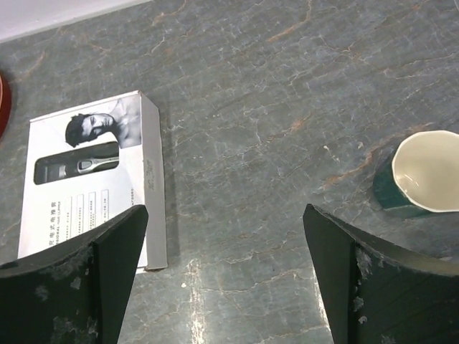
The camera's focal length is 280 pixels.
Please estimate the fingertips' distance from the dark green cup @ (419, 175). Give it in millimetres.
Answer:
323
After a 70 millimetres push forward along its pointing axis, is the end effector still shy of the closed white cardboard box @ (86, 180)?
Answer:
yes
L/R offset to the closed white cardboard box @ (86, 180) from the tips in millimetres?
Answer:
left: 207
